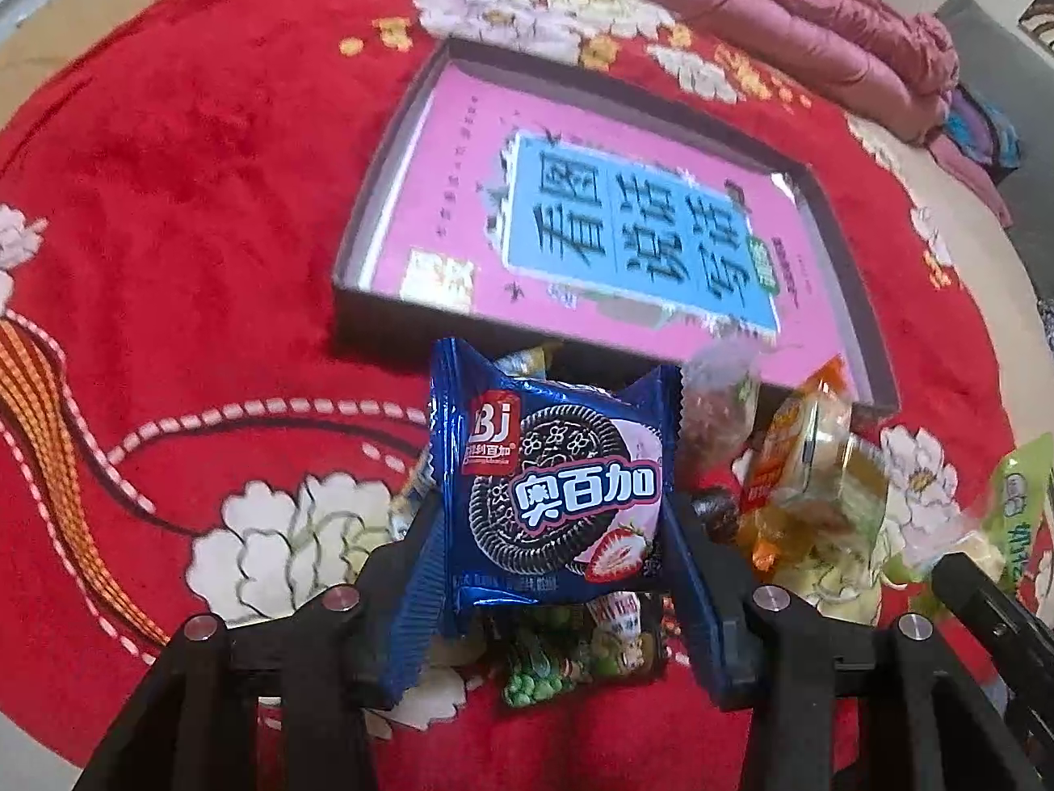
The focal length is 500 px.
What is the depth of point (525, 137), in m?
0.282
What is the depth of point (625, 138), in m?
0.318
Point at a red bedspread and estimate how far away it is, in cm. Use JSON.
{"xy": [148, 420], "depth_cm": 13.1}
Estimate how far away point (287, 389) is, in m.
0.163
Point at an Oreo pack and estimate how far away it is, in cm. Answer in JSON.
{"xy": [552, 475], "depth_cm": 10.9}
